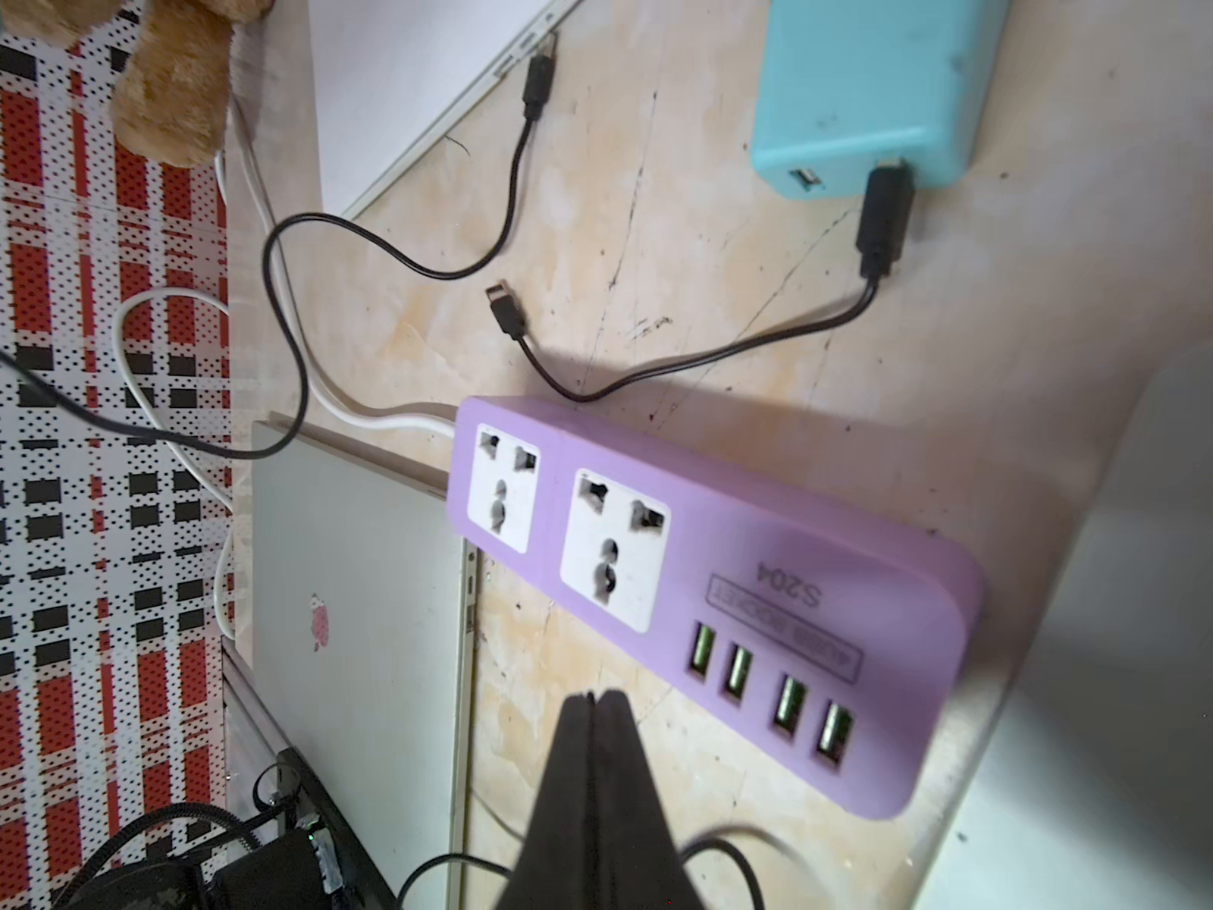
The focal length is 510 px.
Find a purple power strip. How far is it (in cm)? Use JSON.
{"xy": [775, 573], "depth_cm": 10.9}
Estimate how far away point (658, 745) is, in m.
0.170
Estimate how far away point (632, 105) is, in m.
0.166
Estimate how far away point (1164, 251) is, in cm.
9.1
